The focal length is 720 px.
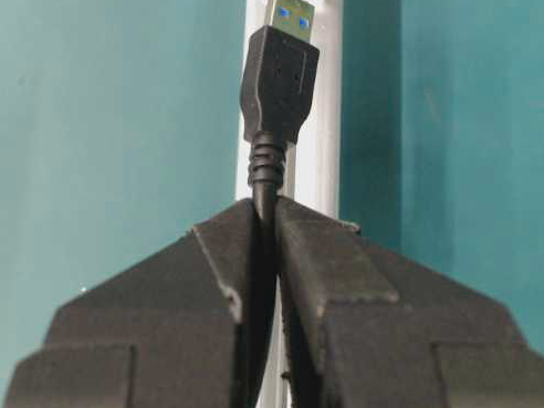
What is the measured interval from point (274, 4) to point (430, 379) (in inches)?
3.16

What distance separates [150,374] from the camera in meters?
0.079

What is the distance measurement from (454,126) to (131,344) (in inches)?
6.81

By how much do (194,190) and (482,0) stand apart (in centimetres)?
11.7

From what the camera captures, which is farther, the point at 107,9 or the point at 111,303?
the point at 107,9

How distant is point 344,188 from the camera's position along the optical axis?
229 mm

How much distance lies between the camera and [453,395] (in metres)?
0.078

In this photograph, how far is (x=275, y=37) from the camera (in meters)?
0.133

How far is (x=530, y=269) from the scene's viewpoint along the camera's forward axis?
22.1 centimetres

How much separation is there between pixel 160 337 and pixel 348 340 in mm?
22

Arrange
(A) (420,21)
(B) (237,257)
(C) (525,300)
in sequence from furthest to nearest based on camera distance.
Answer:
(A) (420,21)
(C) (525,300)
(B) (237,257)

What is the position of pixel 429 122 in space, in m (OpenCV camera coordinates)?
(0.051, -0.026, 0.234)

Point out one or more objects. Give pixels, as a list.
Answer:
- wire (265,208)

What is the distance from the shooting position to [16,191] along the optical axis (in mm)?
233

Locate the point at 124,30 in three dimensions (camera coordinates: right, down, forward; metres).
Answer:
(-0.051, -0.060, 0.247)

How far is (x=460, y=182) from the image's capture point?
9.00 inches

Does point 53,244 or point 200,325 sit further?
point 53,244

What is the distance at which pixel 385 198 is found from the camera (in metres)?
0.228
